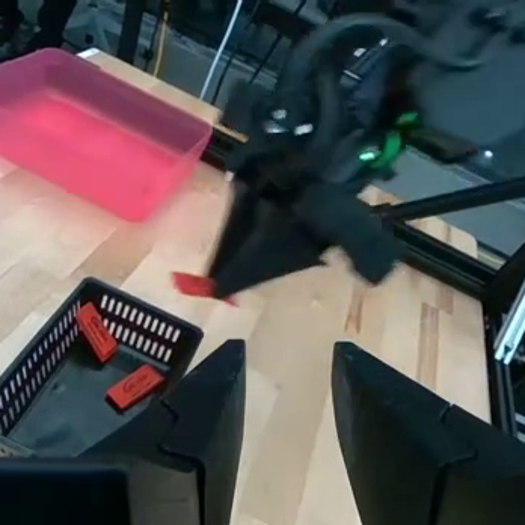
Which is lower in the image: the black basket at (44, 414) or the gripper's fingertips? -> The black basket at (44, 414).
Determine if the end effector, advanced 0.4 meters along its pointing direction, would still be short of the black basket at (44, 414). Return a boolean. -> False
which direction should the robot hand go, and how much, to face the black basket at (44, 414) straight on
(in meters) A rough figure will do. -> Left by 0.17 meters, then down by 0.18 meters.
